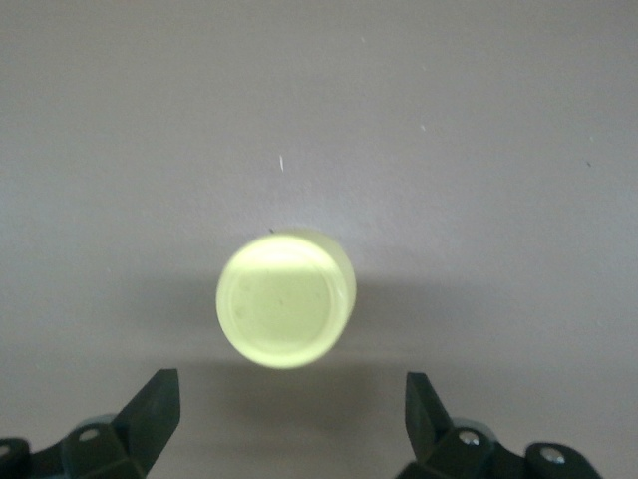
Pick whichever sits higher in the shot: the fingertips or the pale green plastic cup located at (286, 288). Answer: The pale green plastic cup located at (286, 288).
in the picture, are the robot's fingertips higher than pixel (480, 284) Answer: No.
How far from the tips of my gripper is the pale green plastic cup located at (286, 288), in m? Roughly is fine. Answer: 0.04 m.
